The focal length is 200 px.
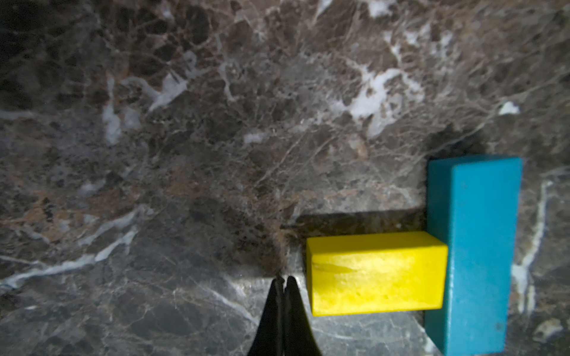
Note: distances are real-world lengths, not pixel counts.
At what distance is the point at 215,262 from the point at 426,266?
99 millimetres

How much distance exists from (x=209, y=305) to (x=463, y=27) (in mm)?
171

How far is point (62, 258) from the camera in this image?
0.099 m

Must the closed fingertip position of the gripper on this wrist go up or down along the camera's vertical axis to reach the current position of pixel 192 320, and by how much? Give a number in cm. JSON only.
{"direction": "down", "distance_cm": 2.4}

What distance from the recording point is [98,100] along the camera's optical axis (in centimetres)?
8.8

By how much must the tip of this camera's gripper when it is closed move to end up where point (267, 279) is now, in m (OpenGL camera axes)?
(-0.007, -0.001, -0.008)

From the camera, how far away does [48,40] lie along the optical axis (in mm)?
83

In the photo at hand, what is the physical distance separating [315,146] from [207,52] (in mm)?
60

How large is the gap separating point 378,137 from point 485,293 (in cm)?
8.2

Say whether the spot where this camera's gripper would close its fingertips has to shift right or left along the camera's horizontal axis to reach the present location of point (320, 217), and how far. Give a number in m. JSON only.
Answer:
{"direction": "right", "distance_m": 0.020}

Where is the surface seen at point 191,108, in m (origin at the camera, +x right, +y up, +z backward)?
(-0.039, 0.027, -0.089)

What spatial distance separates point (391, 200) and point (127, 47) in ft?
0.443

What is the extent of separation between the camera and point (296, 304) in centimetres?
7.4

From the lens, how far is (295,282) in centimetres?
8.7

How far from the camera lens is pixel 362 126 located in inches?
3.61

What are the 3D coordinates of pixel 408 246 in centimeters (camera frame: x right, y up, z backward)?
(5.6, -3.1, -8.8)

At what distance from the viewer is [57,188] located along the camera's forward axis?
0.094 m

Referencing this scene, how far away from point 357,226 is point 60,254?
0.488ft

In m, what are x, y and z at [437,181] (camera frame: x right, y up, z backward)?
(0.070, -0.004, -0.089)

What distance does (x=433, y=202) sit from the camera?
93mm

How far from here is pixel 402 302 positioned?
0.091 m

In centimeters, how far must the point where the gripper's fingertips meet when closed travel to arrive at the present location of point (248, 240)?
2.5
